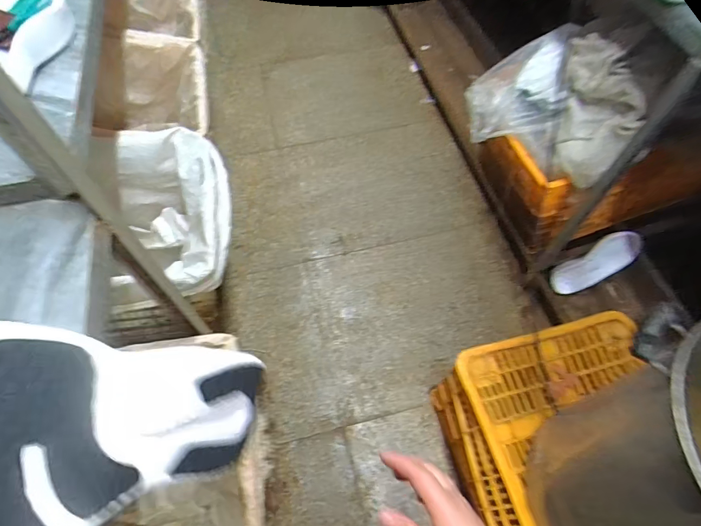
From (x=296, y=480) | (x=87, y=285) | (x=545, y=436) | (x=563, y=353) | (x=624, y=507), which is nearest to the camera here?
(x=87, y=285)

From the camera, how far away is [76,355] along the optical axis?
212mm

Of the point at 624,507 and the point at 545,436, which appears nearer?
the point at 624,507

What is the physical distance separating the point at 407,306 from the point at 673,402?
106.1 cm

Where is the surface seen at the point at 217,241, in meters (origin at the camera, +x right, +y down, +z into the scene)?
(-0.348, -0.057, 1.091)

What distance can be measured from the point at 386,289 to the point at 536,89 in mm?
813

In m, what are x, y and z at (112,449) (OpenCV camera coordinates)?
(-0.133, 0.104, 0.234)

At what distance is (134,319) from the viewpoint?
1096 mm

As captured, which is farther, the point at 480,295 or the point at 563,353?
the point at 480,295

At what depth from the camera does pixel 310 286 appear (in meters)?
1.560

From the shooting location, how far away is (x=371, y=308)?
1.503 meters

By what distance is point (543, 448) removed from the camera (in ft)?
2.967

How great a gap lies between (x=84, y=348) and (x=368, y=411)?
1.227m

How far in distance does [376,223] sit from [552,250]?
0.671 m

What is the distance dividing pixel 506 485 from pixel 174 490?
2.536 feet

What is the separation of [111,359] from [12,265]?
0.387 metres

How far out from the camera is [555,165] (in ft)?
4.004

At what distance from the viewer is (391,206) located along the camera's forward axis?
5.860 feet

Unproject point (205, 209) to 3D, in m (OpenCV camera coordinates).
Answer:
(-0.390, -0.145, 1.123)

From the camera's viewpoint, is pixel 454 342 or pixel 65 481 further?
pixel 454 342

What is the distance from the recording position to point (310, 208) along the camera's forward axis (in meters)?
1.698

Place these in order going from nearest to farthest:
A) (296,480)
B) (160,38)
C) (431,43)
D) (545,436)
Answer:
(545,436) < (296,480) < (160,38) < (431,43)

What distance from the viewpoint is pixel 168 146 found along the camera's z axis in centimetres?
120.1
